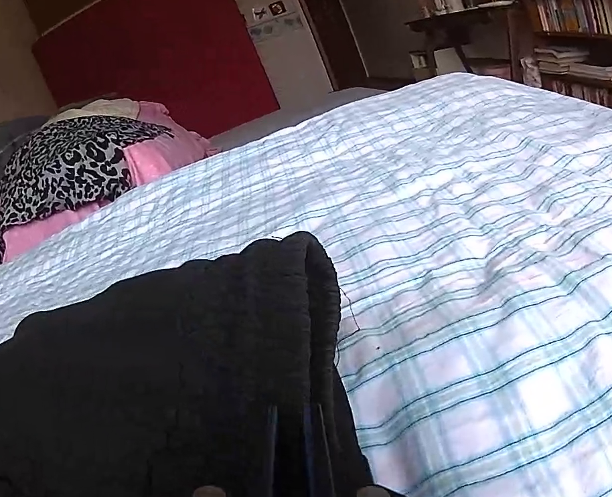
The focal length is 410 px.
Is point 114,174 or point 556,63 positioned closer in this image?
point 114,174

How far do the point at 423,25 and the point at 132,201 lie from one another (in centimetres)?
304.9

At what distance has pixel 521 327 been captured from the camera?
167 millimetres

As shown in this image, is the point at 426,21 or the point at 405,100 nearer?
the point at 405,100

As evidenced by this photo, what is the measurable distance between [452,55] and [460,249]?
3481mm

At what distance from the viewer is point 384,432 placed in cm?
15.0

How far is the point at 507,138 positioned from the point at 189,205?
454mm

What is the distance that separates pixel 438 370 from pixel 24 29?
168.66 inches

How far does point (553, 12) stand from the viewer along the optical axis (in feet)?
5.77

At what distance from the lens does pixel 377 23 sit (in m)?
4.21

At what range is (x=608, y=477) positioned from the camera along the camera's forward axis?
0.304ft

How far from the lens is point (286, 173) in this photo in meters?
0.58

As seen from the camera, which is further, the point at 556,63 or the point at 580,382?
the point at 556,63

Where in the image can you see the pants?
[171,372]

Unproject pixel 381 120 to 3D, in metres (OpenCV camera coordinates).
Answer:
(0.119, -0.205, 0.628)

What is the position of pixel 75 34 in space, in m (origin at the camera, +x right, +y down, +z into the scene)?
(-2.005, -2.040, 2.946)

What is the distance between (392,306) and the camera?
0.764 ft

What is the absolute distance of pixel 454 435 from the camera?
0.13 metres
